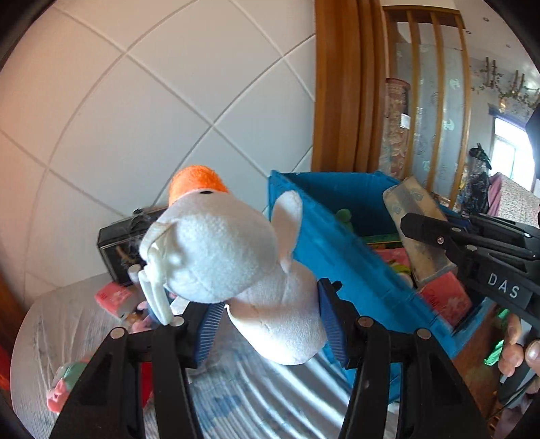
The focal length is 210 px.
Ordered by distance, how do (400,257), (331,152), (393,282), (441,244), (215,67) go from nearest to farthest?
(441,244)
(393,282)
(400,257)
(215,67)
(331,152)

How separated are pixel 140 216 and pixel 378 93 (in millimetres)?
1202

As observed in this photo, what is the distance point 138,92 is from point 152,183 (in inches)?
12.01

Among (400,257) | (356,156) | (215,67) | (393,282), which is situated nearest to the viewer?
(393,282)

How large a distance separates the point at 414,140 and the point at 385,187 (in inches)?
38.82

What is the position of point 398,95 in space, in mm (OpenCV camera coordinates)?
(792, -779, 941)

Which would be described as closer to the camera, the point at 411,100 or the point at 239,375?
the point at 239,375

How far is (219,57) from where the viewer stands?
1.763 feet

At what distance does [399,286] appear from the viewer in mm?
183

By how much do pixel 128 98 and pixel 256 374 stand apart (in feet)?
2.626

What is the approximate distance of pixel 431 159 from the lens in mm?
1115

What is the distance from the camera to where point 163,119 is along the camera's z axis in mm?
536

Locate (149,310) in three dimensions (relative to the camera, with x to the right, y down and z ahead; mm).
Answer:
(-287, 213, 402)

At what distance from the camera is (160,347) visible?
0.194 ft

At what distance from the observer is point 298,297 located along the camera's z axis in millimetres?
107

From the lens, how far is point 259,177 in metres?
0.843

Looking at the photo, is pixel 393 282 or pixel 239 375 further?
pixel 239 375

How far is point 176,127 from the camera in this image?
1.882ft

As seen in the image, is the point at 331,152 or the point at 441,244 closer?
the point at 441,244

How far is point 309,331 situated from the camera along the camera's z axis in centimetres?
10.3

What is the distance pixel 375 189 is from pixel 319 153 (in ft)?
0.986

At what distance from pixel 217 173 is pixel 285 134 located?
12.96 inches

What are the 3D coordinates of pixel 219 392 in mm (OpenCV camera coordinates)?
(-102, 348, 304)
